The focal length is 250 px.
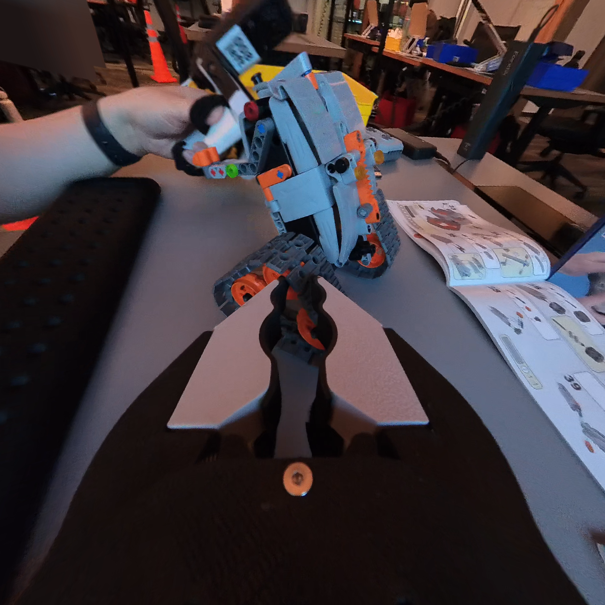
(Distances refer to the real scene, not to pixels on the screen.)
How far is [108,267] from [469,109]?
3.451 meters

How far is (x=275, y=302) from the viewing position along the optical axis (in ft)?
0.377

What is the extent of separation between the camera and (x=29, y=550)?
0.119 metres

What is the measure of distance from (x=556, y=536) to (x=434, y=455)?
0.166 m

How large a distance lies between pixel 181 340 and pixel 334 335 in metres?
0.151

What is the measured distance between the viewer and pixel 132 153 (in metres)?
0.303

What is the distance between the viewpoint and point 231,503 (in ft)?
0.154

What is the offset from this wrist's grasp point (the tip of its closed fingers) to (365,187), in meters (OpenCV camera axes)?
(0.049, -0.074, 0.038)

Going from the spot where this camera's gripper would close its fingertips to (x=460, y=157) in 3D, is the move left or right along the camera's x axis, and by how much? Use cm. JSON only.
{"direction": "right", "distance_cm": 35.2}

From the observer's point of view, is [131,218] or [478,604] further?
[131,218]

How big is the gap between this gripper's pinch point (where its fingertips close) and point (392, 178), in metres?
0.394

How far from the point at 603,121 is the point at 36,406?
3.259 metres

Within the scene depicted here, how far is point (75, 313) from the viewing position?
18.2 centimetres

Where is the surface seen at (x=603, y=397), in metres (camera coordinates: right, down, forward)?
(0.233, 0.074, 0.197)

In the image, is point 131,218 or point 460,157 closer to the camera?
point 131,218

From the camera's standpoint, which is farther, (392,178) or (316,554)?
(392,178)

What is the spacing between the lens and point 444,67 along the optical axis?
1.986 metres

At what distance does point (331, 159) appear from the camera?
0.526 ft

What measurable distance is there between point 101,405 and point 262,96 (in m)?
0.218

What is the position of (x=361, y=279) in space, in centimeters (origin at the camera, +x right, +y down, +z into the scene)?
(6.2, -2.4, 26.5)

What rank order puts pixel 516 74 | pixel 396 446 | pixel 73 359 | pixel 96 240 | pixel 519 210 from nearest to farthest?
pixel 396 446 < pixel 73 359 < pixel 96 240 < pixel 519 210 < pixel 516 74

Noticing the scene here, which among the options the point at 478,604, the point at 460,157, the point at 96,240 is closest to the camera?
the point at 478,604

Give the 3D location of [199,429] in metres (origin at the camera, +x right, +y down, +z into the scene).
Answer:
(-0.025, 0.032, 0.063)

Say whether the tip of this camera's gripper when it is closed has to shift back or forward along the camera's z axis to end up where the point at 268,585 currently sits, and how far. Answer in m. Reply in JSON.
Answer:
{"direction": "back", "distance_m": 0.115}

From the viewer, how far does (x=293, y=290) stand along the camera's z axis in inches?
5.72

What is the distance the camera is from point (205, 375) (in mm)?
77
